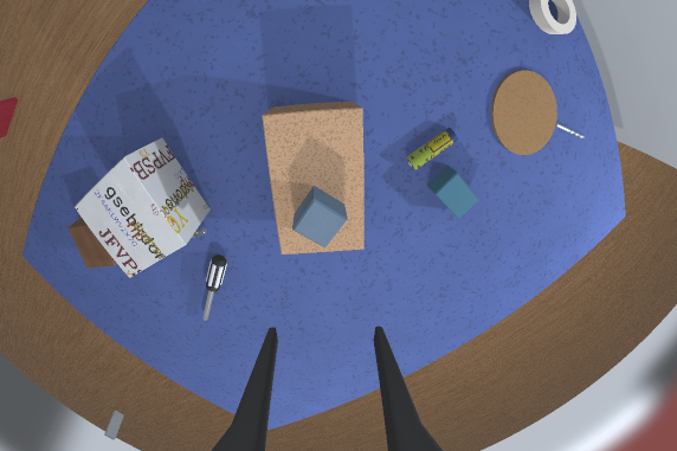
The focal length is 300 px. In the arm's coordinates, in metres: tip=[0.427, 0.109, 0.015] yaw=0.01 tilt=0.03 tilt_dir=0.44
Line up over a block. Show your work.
Block: pixel (320, 217)
Spot straight below the gripper: (321, 223)
Offset right in the image ≈ 0.000 m
Offset up in the image ≈ 0.005 m
Image right, in the arm's axes = (cos(yaw), sin(yaw)) = (cos(0.01), sin(0.01)) = (1.000, 0.010)
Image up, in the arm's axes = (-sin(yaw), cos(yaw)) = (-0.010, 1.000)
Move = offset right × image right + offset up × image up = 0.000 × (1.000, 0.010) + 0.005 × (-0.010, 1.000) = (0.000, 0.005) m
Goal = tip + move = (0.427, 0.109) + (0.000, 0.005) = (0.427, 0.114) m
Distance to move = √(0.000² + 0.005²) = 0.005 m
Lined up to begin with (within 0.02 m)? 0.005 < 0.02, so yes
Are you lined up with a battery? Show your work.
Battery: pixel (432, 148)
Spot straight below the gripper: (321, 223)
Offset right in the image ≈ 0.100 m
Offset up in the image ≈ 0.034 m
Image right, in the arm's axes = (cos(yaw), sin(yaw)) = (cos(0.01), sin(0.01)) = (1.000, 0.010)
Image up, in the arm's axes = (-sin(yaw), cos(yaw)) = (-0.010, 1.000)
Move = offset right × image right + offset up × image up = 0.100 × (1.000, 0.010) + 0.034 × (-0.010, 1.000) = (0.100, 0.035) m
Goal = tip + move = (0.427, 0.109) + (0.100, 0.035) = (0.527, 0.144) m
Distance to move = √(0.100² + 0.035²) = 0.106 m
Lined up (within 0.02 m)? 0.106 ≥ 0.02, so no
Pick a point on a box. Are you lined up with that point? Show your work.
Box: pixel (318, 163)
Spot straight below the gripper: (321, 223)
Offset right in the image ≈ 0.000 m
Offset up in the image ≈ 0.033 m
Image right, in the arm's axes = (cos(yaw), sin(yaw)) = (cos(0.01), sin(0.01)) = (1.000, 0.010)
Image up, in the arm's axes = (-sin(yaw), cos(yaw)) = (-0.010, 1.000)
Move = offset right × image right + offset up × image up = 0.000 × (1.000, 0.010) + 0.033 × (-0.010, 1.000) = (0.000, 0.033) m
Goal = tip + move = (0.427, 0.109) + (0.000, 0.033) = (0.427, 0.142) m
Distance to move = √(0.000² + 0.033²) = 0.033 m
Lined up (within 0.02 m)? 0.033 ≥ 0.02, so no
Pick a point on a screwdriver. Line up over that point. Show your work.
Screwdriver: pixel (214, 279)
Spot straight below the gripper: (321, 223)
Offset right in the image ≈ -0.115 m
Offset up in the image ≈ -0.101 m
Image right, in the arm's axes = (cos(yaw), sin(yaw)) = (cos(0.01), sin(0.01)) = (1.000, 0.010)
Image up, in the arm's axes = (-sin(yaw), cos(yaw)) = (-0.010, 1.000)
Move = offset right × image right + offset up × image up = -0.115 × (1.000, 0.010) + (-0.101) × (-0.010, 1.000) = (-0.114, -0.102) m
Goal = tip + move = (0.427, 0.109) + (-0.114, -0.102) = (0.313, 0.007) m
Distance to move = √((-0.114)² + (-0.102)²) = 0.153 m
Lined up to begin with (within 0.02 m)? 0.153 ≥ 0.02, so no
